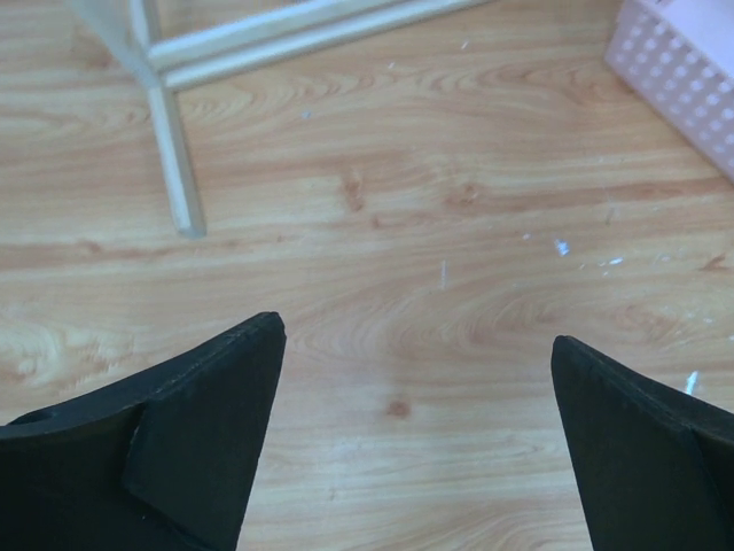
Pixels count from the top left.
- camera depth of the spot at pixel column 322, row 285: 15.0 inches.
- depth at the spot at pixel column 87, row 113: 17.2 inches.
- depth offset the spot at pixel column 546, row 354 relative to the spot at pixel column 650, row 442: 10.6 inches.
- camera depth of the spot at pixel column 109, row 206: 16.4 inches.
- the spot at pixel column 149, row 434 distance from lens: 3.4 inches.
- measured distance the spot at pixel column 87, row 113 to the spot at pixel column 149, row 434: 17.1 inches.
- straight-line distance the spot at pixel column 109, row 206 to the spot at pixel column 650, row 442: 16.9 inches.
